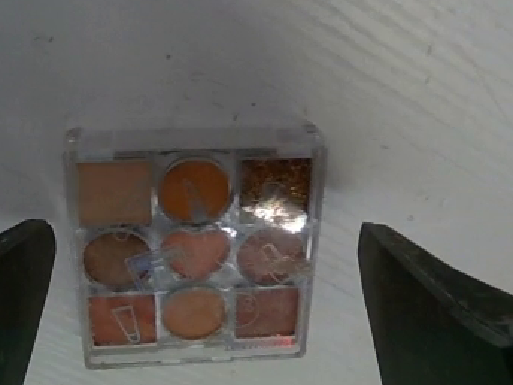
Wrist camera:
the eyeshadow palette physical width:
0.07m
